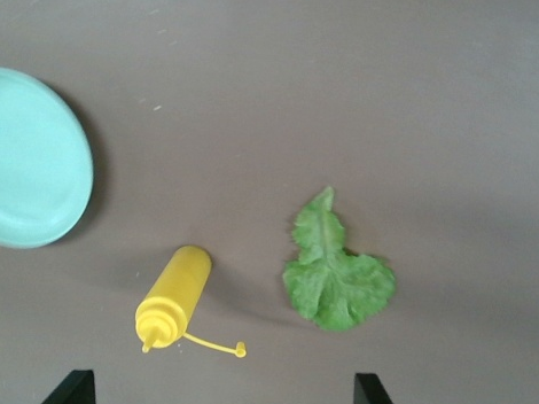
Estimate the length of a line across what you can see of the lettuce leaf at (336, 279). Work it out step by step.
True size ≈ 14.4 cm
Edges: (294, 222), (365, 319)
Size in pixels = √((365 - 294)² + (319 - 222)²) = 120 px
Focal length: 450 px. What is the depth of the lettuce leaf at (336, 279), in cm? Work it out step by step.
Distance = focal length · true size / size in pixels = 450 · 14.4 / 120 = 54.0 cm
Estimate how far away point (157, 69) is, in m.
0.466
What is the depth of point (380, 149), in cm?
46.5
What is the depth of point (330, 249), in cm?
48.8
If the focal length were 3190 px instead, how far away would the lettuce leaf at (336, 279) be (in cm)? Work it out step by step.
Distance = focal length · true size / size in pixels = 3190 · 14.4 / 120 = 382.8 cm
